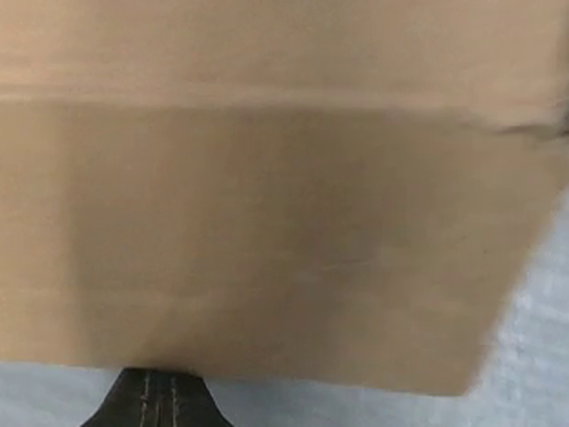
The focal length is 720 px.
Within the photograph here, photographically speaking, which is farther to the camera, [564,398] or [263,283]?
[564,398]

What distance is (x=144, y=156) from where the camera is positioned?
95 millimetres

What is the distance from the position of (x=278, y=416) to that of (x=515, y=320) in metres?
0.051

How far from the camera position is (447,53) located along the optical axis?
95 millimetres

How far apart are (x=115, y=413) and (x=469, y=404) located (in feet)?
0.257

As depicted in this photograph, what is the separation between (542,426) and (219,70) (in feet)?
0.339

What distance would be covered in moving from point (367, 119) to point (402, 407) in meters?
0.077

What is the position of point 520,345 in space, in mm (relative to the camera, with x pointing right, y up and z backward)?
(46, -26, -148)

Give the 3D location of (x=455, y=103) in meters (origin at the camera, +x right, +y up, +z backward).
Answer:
(0.021, 0.013, -0.095)

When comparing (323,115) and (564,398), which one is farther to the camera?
(564,398)

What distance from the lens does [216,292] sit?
0.111 metres

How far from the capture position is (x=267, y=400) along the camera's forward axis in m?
0.151

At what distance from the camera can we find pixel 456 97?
0.095 metres

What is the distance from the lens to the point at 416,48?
0.095 metres

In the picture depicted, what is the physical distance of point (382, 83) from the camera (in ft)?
0.309

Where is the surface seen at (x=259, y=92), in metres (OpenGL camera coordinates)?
(-0.003, 0.015, -0.092)

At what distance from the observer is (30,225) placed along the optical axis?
0.102 meters

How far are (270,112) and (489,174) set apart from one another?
1.18 inches

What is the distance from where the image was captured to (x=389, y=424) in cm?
15.1

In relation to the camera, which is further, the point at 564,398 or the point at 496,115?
the point at 564,398

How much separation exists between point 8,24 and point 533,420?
0.123 m
